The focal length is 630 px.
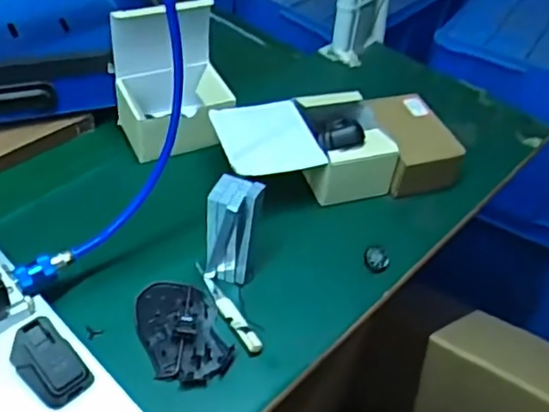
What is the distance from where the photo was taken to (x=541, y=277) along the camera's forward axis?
1.352 meters

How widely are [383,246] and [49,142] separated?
417 mm

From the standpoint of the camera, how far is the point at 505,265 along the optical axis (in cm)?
141.1

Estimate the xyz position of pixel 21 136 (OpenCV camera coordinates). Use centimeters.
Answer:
(-30.3, -8.3, 75.1)

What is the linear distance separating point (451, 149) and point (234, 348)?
33.8 cm

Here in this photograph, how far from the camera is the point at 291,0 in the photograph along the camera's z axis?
48.45 inches

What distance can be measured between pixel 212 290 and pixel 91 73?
31.0cm

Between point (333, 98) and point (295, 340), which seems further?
point (333, 98)

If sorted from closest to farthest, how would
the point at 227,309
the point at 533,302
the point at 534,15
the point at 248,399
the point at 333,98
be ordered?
1. the point at 248,399
2. the point at 227,309
3. the point at 333,98
4. the point at 534,15
5. the point at 533,302

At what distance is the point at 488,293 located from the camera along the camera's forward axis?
4.750 feet

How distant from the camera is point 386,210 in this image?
2.386 ft

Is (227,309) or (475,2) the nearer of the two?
(227,309)

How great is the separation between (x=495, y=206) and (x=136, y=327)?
3.144 ft

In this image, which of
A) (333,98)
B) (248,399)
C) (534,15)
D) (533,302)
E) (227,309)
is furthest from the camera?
(533,302)

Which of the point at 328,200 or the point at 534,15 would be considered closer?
the point at 328,200

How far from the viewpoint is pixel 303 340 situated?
0.590m

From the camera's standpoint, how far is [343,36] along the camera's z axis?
3.042 ft

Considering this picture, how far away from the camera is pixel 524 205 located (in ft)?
4.138

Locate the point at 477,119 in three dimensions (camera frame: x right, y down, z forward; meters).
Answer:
(0.277, -0.118, 0.867)

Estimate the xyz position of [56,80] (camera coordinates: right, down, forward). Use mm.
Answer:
(-254, -146, 729)

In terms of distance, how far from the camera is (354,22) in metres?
0.920

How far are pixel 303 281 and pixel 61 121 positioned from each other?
362 mm

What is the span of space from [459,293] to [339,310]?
95.1 cm
